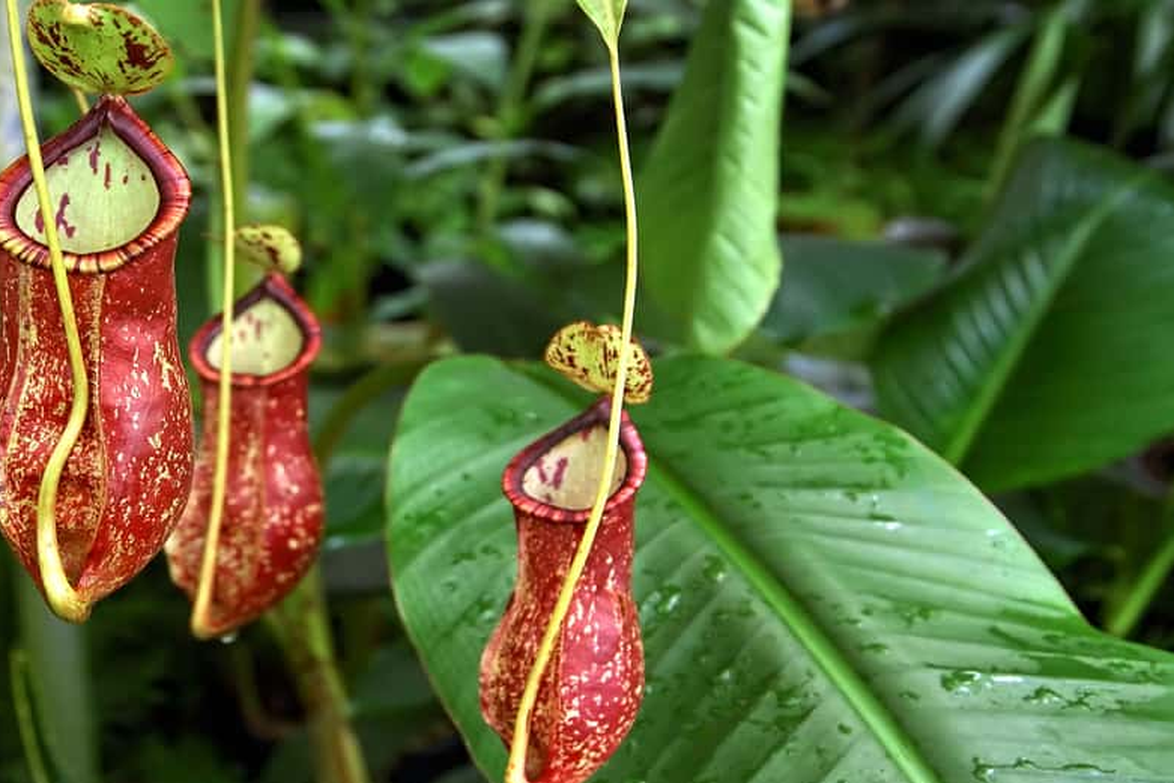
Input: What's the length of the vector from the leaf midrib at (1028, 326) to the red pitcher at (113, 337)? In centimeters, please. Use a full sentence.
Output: The straight-line distance between the leaf midrib at (1028, 326) and the red pitcher at (113, 337) is 44.1 cm.
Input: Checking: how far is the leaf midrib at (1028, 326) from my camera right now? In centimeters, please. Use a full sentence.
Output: The camera sees the leaf midrib at (1028, 326) at a depth of 65.8 cm.
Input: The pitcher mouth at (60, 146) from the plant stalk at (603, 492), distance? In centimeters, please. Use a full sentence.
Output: The real-world distance between the pitcher mouth at (60, 146) and the plant stalk at (603, 492) is approximately 15.5 cm.
